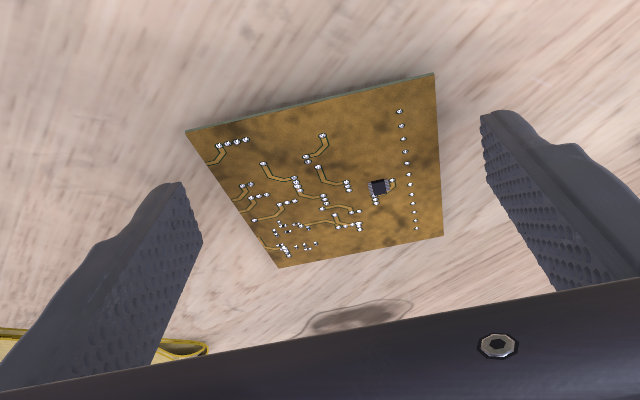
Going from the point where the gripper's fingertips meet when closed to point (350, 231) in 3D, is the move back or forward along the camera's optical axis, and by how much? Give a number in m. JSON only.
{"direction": "forward", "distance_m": 0.063}

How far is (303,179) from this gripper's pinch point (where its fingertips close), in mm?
27

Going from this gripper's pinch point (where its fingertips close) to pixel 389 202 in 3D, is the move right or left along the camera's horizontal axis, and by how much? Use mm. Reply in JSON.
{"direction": "right", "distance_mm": 24}

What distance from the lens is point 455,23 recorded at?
0.169m

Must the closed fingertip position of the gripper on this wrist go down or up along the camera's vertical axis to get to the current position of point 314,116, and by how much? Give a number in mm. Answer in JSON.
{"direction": "up", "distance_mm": 21}

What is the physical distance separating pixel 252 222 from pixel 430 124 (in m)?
0.085

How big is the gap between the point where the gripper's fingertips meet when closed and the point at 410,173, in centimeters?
4.2

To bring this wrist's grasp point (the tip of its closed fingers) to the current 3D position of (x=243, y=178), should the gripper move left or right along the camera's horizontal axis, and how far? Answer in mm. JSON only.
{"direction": "left", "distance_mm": 32}

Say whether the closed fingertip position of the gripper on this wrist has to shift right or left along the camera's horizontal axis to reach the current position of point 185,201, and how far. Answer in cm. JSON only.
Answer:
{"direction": "left", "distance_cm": 4.9}

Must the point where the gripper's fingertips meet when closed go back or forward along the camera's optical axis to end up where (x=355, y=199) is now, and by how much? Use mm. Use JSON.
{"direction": "forward", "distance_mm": 41}

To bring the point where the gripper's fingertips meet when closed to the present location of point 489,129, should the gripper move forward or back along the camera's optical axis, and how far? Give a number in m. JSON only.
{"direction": "back", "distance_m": 0.022}

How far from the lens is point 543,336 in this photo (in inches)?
2.60

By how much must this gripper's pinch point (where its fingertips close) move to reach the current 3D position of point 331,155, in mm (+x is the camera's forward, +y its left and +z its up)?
(14, 1, 10)

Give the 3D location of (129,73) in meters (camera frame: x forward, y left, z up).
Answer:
(0.171, 0.057, 0.038)

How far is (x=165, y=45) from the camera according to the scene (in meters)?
0.163

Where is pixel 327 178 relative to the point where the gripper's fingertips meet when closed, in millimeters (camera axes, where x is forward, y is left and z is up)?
(26, 2, 2)

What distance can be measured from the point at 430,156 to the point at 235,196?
74 mm

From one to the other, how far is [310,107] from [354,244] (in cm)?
9.9

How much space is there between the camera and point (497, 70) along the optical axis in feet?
0.618

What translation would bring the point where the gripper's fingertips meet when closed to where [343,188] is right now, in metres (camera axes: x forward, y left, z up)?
(0.033, -0.004, -0.001)
